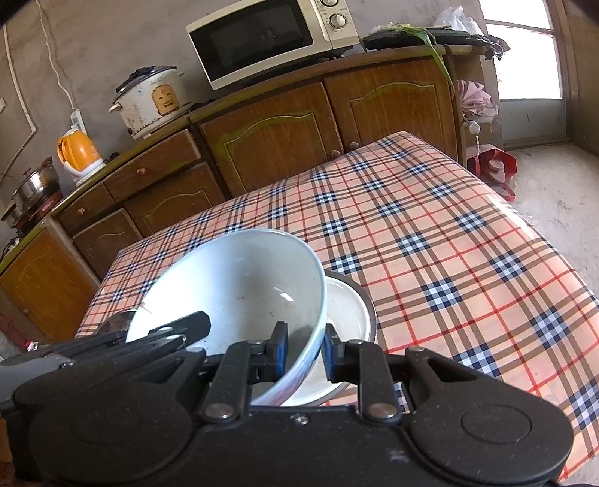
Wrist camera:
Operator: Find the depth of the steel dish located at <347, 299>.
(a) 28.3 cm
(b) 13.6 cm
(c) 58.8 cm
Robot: a
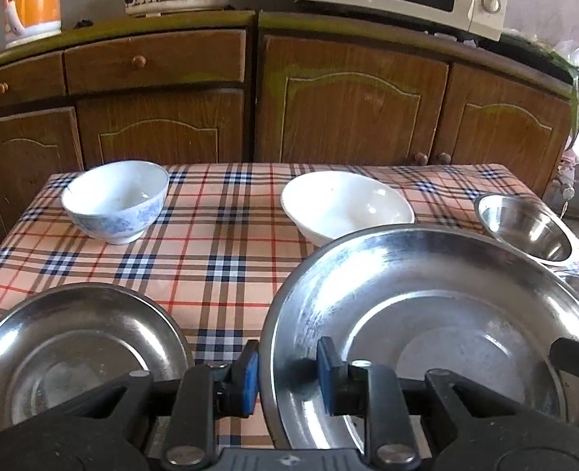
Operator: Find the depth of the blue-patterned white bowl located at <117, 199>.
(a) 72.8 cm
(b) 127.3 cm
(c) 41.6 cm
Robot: c
